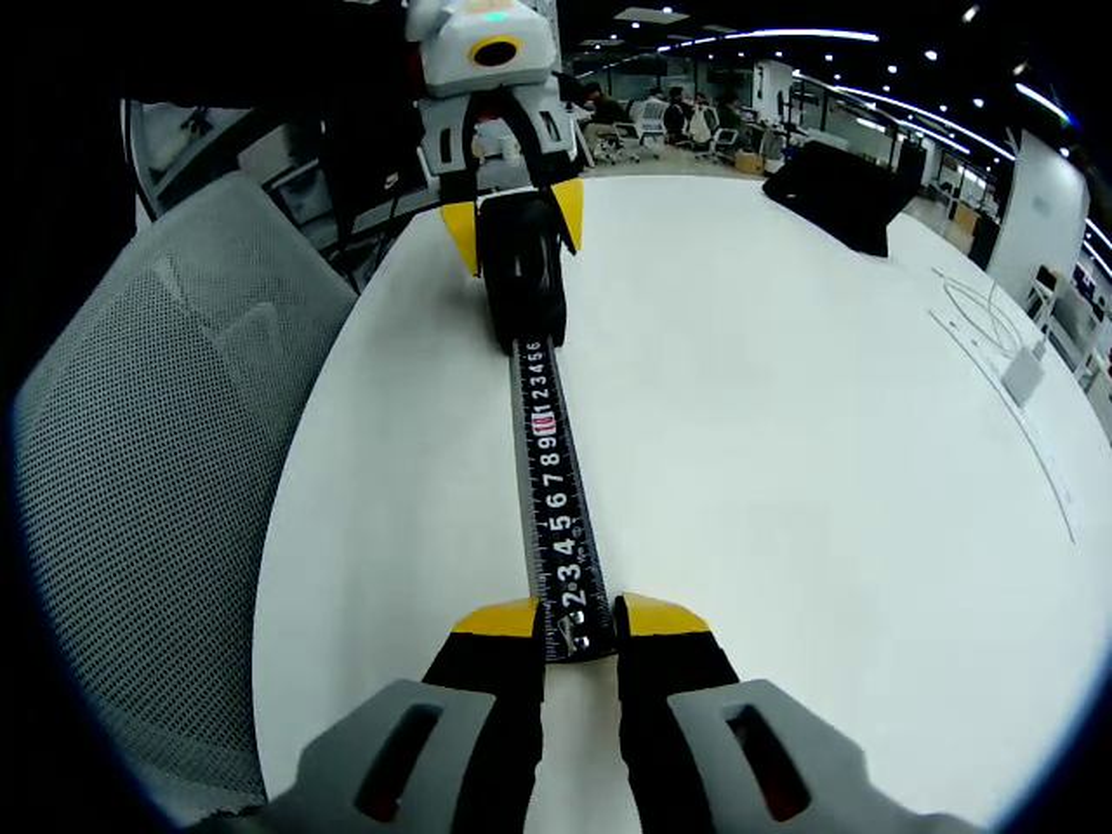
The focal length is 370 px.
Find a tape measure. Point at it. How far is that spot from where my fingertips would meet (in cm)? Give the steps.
Where the fingertips would meet: pixel (581, 595), depth: about 12.5 cm
Tape measure: pixel (569, 586), depth: about 12.3 cm
Ahead = object depth - fingertip depth = 12.3 - 12.5 = -0.2 cm
Right of the fingertips: about -0.4 cm
Down from the fingertips: about -0.5 cm
Total distance = sqrt(ahead^2 + right^2 + down^2) = sqrt((-0.2)^2 + (-0.4)^2 + (-0.5)^2) = 0.7 cm
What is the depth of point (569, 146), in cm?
17.8
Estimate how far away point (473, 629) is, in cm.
8.1
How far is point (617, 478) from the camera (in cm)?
15.9
